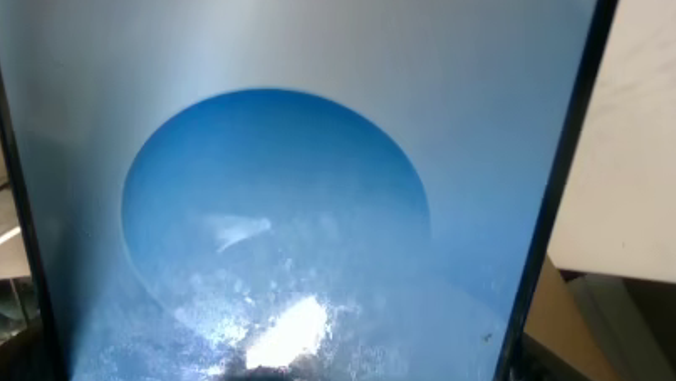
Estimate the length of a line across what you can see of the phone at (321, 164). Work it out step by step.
Actual span: about 7.5 cm
Edge pixels: (7, 164), (569, 164)
Apparent span = 569 - 7 = 562 px
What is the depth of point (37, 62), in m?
0.068
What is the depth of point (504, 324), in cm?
8.1
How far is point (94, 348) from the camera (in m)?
0.089
